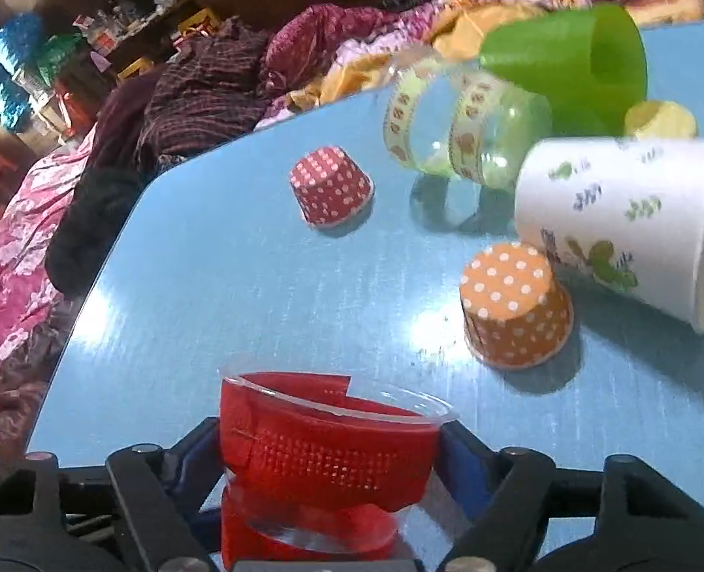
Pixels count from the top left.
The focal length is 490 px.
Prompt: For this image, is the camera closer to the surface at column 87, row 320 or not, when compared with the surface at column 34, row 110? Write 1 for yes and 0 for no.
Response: 1

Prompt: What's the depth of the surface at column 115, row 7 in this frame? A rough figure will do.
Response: 258 centimetres

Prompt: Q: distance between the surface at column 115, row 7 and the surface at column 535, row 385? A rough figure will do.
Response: 348 centimetres

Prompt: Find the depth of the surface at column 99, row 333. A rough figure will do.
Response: 34 centimetres

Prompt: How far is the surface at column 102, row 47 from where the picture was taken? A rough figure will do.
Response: 261 centimetres

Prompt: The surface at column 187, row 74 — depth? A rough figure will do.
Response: 118 centimetres

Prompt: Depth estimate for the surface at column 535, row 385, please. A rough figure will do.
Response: 17 centimetres

